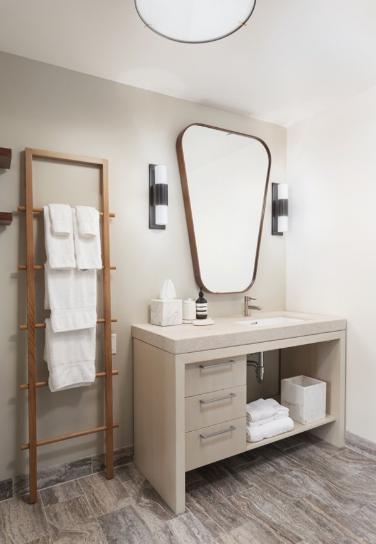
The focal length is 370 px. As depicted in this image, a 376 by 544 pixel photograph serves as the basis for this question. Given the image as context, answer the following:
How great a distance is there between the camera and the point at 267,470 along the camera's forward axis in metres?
2.18

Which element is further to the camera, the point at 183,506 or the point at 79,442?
the point at 79,442

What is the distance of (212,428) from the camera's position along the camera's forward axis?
1.94 meters

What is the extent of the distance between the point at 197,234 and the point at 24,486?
1756mm

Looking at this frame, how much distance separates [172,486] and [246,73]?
2.29 m

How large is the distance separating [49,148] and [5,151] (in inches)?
13.9

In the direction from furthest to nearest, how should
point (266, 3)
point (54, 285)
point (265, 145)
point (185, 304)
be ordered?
point (265, 145) → point (185, 304) → point (54, 285) → point (266, 3)

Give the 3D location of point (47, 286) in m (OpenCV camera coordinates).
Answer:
(-0.72, 0.07, 1.90)

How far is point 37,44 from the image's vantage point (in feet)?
6.15

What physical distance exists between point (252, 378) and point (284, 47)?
215 centimetres

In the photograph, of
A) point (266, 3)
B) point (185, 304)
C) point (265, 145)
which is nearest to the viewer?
point (266, 3)

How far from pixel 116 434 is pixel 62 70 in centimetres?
216

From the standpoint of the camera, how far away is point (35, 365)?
193 centimetres

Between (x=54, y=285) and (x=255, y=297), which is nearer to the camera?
(x=54, y=285)

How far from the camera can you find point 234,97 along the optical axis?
2490 millimetres

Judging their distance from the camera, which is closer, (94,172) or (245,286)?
(94,172)

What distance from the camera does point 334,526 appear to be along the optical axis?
169 centimetres

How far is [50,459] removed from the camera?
205 cm

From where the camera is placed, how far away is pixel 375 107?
7.64ft

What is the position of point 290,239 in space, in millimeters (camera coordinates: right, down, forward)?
(826, -265, 2977)

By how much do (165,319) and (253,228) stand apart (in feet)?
3.46

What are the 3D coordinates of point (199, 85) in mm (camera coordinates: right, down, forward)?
(73, -1170, 2316)

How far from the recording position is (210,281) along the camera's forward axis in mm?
2566
